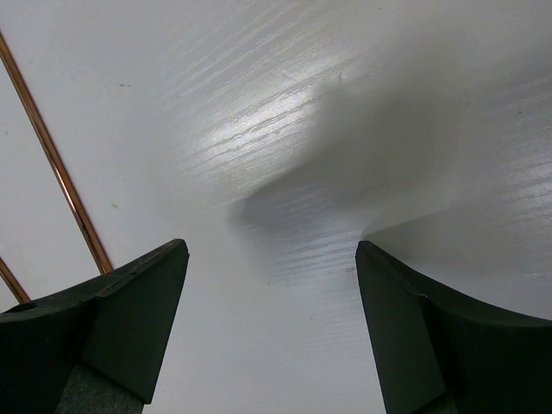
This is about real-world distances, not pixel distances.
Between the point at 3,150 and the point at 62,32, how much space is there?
0.337ft

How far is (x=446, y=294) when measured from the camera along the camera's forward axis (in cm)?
8.6

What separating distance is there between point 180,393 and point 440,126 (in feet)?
0.838

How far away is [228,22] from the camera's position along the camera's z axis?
0.133 metres

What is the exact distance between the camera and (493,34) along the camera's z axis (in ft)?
0.343

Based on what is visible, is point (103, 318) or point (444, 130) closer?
point (103, 318)

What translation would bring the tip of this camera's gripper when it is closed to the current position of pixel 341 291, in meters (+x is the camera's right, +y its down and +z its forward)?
(0.034, 0.023, 0.014)

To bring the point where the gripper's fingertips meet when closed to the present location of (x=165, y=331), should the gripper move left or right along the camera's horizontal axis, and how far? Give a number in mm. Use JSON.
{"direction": "left", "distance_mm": 38}

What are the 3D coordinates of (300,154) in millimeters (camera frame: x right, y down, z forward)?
(7, -21, 144)

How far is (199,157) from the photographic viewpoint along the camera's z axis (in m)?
0.163

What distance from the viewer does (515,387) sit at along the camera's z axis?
2.06 inches

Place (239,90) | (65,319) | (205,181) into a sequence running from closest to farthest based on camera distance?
(65,319) < (239,90) < (205,181)

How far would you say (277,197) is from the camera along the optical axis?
0.156m

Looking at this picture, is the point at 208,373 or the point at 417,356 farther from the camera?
the point at 208,373

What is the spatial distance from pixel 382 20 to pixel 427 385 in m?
0.110

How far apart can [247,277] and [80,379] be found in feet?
0.366

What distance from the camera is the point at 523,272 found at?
0.423 feet

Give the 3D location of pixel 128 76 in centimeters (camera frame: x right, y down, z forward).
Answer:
(-7.4, -6.1, 16.0)

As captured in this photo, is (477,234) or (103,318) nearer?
(103,318)

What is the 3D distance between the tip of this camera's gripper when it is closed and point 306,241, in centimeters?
2.0

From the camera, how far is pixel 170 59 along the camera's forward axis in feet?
0.486

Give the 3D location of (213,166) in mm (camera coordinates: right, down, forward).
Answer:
(-34, -18, 162)

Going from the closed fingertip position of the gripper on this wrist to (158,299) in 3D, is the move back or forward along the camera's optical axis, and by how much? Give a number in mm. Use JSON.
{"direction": "back", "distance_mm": 33}

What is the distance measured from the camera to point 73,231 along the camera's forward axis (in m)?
0.224

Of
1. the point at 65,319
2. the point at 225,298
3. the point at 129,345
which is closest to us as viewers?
the point at 65,319

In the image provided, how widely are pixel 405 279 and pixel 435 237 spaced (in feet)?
0.157

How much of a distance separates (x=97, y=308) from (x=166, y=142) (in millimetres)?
104
